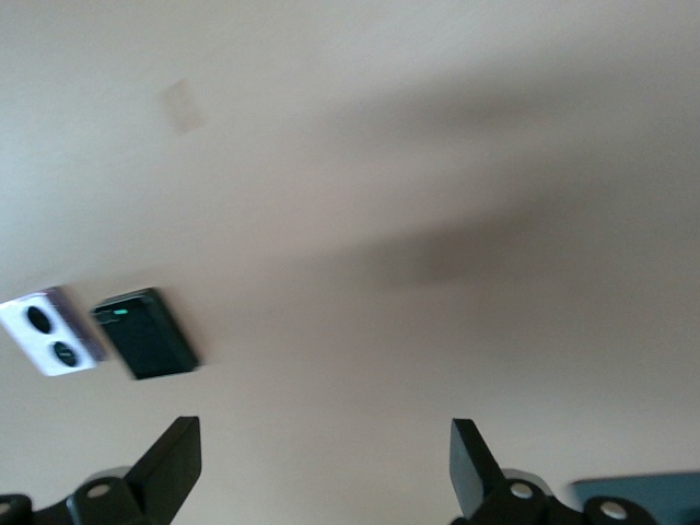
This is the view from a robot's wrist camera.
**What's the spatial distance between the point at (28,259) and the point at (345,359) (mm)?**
305mm

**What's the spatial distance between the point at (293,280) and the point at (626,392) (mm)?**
253mm

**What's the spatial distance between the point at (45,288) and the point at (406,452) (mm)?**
370mm

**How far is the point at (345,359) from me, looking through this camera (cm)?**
34.7cm

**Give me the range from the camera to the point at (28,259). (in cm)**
38.5cm

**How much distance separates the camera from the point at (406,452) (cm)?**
38.1cm

